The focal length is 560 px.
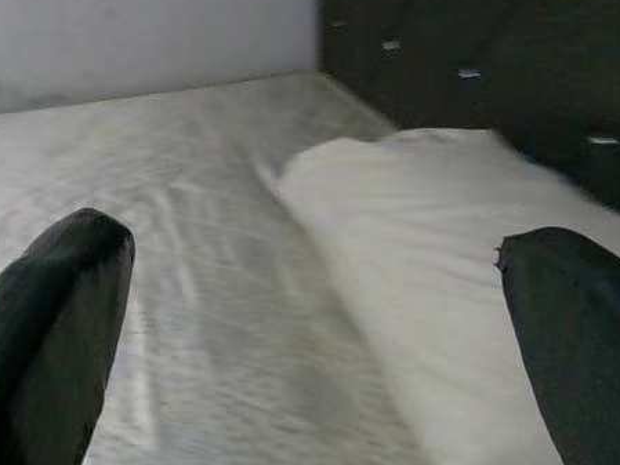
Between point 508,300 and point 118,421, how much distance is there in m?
0.548

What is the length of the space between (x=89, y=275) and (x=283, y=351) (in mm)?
598

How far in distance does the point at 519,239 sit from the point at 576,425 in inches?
1.27

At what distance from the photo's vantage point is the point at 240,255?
822mm

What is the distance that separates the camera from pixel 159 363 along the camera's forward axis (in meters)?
0.639

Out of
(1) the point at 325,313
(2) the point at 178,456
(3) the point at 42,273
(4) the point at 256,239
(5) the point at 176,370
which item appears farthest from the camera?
(4) the point at 256,239

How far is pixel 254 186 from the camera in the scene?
1003 mm

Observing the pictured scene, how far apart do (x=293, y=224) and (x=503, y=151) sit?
32.7 cm

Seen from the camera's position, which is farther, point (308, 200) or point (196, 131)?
point (196, 131)

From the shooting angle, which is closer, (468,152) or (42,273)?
(42,273)

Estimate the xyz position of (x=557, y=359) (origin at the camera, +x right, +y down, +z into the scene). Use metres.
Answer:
(0.038, 0.019, 0.090)

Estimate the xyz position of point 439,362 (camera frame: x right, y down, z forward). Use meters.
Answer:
(0.112, 0.113, 0.502)

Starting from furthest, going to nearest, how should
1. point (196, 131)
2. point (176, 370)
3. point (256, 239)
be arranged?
point (196, 131)
point (256, 239)
point (176, 370)

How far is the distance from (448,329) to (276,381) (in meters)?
0.205

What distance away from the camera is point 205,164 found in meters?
1.082

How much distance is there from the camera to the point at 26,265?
2.80 inches

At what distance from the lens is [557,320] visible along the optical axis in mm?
89

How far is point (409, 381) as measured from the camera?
0.523 meters

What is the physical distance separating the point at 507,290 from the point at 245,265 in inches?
27.85

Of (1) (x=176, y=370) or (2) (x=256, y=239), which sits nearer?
(1) (x=176, y=370)

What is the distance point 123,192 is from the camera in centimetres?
98.6

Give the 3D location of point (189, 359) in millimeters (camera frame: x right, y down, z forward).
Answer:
(-139, 146, 644)

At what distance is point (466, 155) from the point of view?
0.740 meters
